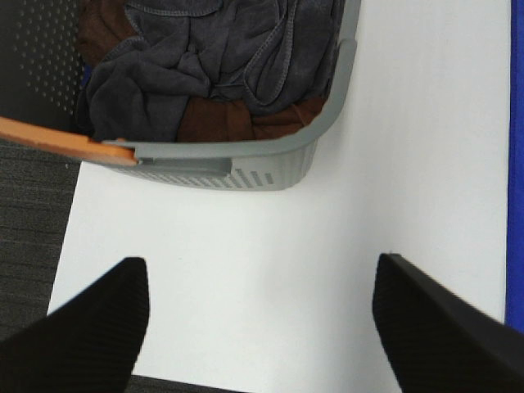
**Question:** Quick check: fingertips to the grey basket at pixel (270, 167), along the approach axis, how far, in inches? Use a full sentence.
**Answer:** Along the tool axis, the grey basket at pixel (270, 167) sits beyond the tool tip by 6.6 in.

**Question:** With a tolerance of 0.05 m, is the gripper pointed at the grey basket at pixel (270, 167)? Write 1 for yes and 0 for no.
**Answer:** 1

